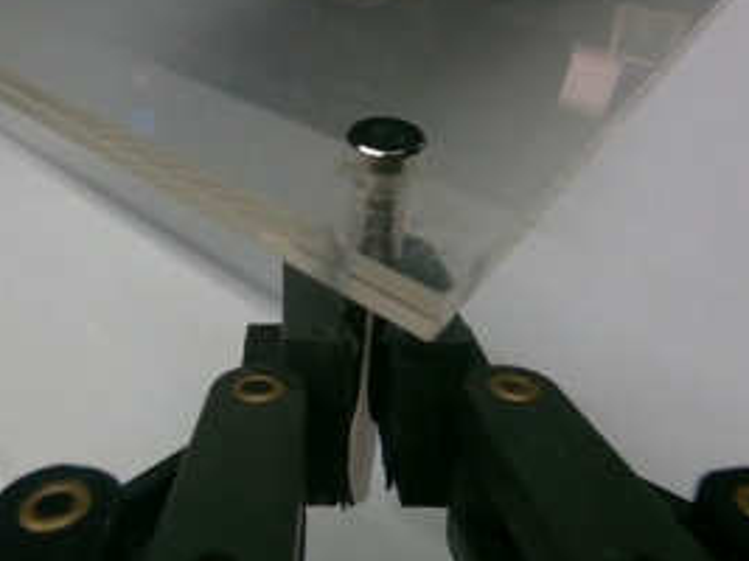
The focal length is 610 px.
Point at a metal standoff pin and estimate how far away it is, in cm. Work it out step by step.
Position in the image: (385, 136)
Edges: (387, 119), (387, 262)
Span in the image = 262 - 119 = 143 px
Physical span ≈ 1.9 cm
Distance = focal length · physical span / span in the image = 610 · 1.9 / 143 = 8.1 cm
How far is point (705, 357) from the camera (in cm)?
13.2
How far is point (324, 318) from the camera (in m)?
0.08
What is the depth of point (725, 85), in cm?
18.6
